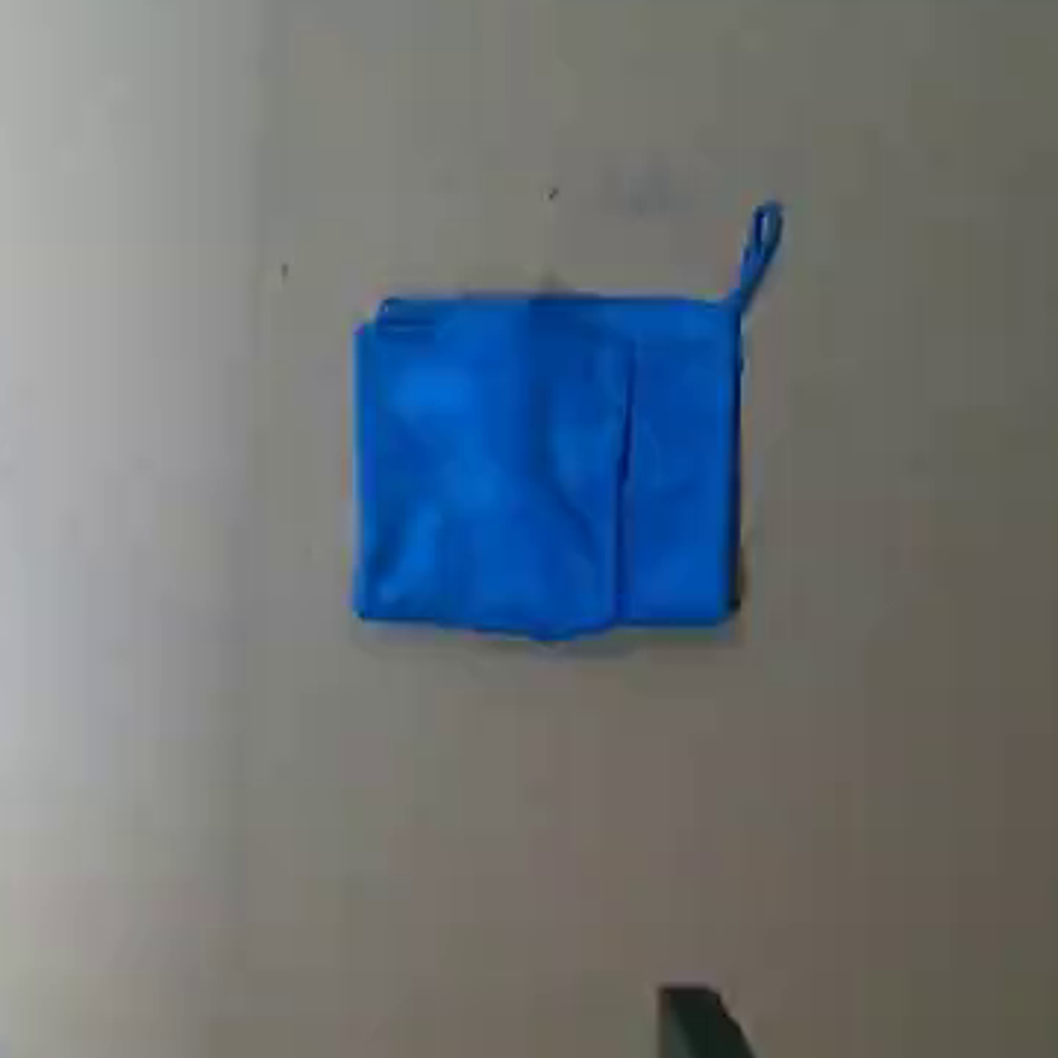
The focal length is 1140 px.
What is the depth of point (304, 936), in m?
0.563
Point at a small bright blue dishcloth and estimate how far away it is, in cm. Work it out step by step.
Position in the image: (548, 439)
Endpoints: (356, 418), (738, 422)
Apparent size = √((738 - 356)² + (422 - 418)²) = 382 px
Actual size ≈ 17.0 cm
Distance from the camera = focal length × actual size / apparent size = 1140 × 17.0 / 382 = 50.7 cm
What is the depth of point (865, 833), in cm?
54.0
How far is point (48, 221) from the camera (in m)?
0.506
